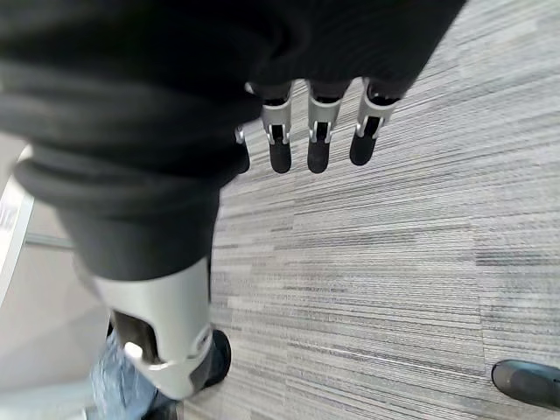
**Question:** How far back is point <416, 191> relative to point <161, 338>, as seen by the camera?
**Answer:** 20.7 inches

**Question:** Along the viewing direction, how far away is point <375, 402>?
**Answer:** 22.9 inches

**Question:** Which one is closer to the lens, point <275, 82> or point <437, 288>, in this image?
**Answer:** Point <275, 82>

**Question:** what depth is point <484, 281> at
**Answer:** 20.0 inches

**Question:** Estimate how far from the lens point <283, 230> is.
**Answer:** 32.0 inches

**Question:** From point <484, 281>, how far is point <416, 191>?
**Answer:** 8.5 inches

